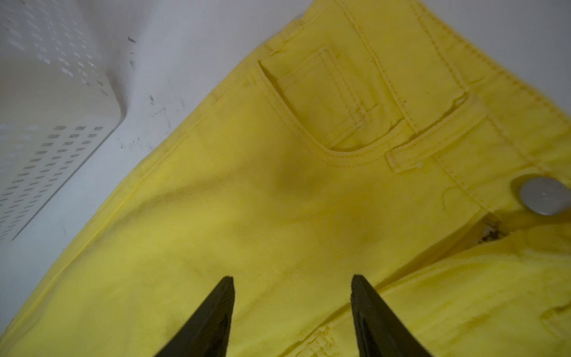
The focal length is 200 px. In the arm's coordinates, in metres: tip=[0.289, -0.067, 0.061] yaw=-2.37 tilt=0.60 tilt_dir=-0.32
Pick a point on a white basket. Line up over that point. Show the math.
White basket: pixel (60, 112)
Going straight down, the gripper lands at: (310, 256)
Error right in the image ≈ -0.179 m
Error up in the image ≈ 0.096 m
Image right, in the arm's axes = (cos(yaw), sin(yaw)) = (cos(-2.37), sin(-2.37)) = (-0.717, -0.697)
Image up, in the arm's axes = (-sin(yaw), cos(yaw)) = (0.697, -0.717)
Move = error right · image right + error up · image up = -0.179 · (-0.717, -0.697) + 0.096 · (0.697, -0.717) = (0.195, 0.056) m
New position = tip + move = (0.289, -0.067) + (0.195, 0.056) = (0.484, -0.011) m
Distance to move = √(0.195² + 0.056²) = 0.203 m
Already lined up (within 0.02 m)? 0.203 ≥ 0.02, so no
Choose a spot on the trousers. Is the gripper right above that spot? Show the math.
Trousers: pixel (354, 159)
Going straight down, the gripper lands at: (310, 256)
Error right in the image ≈ 0.030 m
Error up in the image ≈ 0.063 m
Image right, in the arm's axes = (cos(yaw), sin(yaw)) = (cos(-2.37), sin(-2.37)) = (-0.717, -0.697)
Image up, in the arm's axes = (-sin(yaw), cos(yaw)) = (0.697, -0.717)
Move = error right · image right + error up · image up = 0.030 · (-0.717, -0.697) + 0.063 · (0.697, -0.717) = (0.022, -0.066) m
New position = tip + move = (0.289, -0.067) + (0.022, -0.066) = (0.311, -0.133) m
Distance to move = √(0.022² + (-0.066)²) = 0.070 m
Lined up (within 0.02 m)? 0.070 ≥ 0.02, so no
